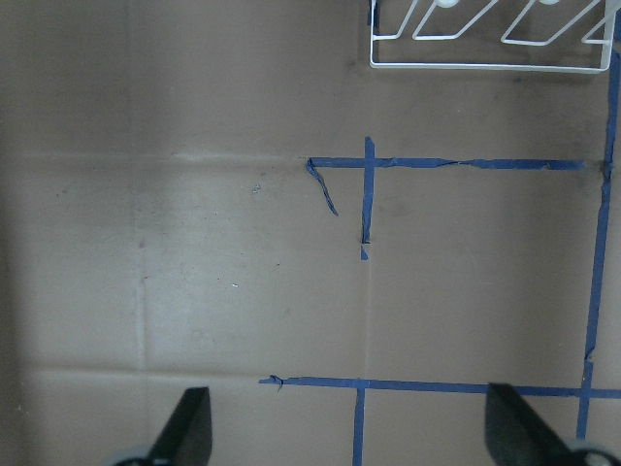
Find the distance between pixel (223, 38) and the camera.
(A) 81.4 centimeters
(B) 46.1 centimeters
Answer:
B
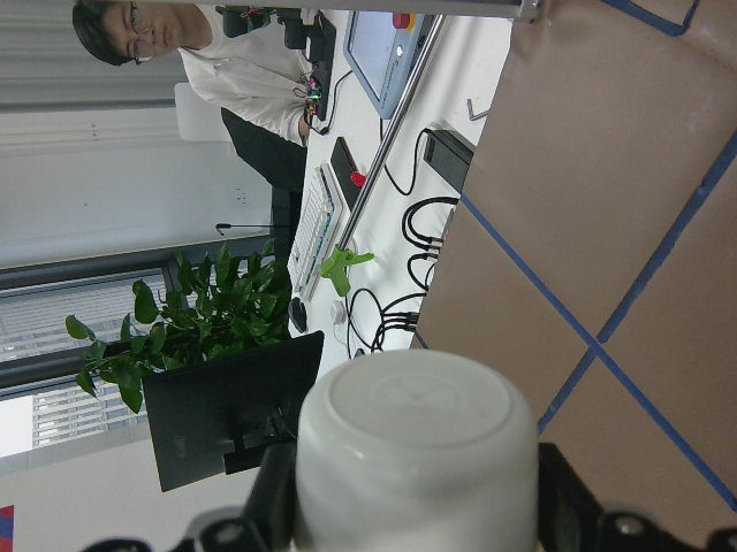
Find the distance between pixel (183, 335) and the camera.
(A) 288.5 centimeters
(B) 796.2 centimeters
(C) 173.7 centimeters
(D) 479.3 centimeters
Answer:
A
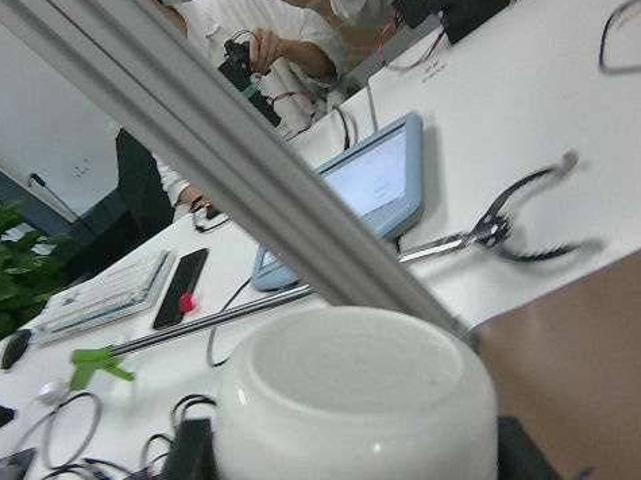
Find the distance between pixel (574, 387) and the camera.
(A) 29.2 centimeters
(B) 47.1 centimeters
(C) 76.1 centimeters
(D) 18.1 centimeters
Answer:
B
